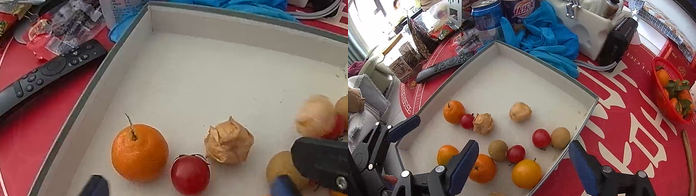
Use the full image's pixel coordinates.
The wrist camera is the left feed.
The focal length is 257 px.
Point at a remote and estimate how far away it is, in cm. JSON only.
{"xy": [37, 86], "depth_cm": 20.5}
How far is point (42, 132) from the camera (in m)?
0.196
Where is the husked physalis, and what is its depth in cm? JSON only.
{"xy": [229, 140], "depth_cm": 14.7}
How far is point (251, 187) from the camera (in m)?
0.157
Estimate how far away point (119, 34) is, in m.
0.227
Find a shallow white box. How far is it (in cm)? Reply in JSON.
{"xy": [237, 60], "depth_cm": 22.7}
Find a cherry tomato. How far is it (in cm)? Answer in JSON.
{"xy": [190, 174], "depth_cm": 14.3}
